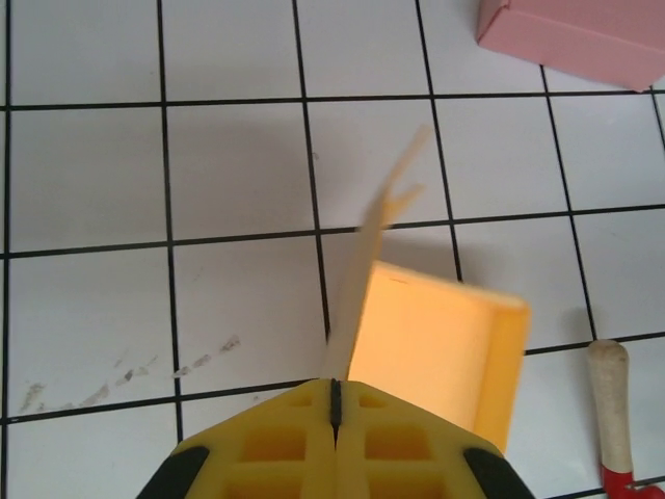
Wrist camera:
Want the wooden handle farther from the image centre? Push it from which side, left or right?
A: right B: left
B
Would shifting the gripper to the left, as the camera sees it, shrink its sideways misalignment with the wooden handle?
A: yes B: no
B
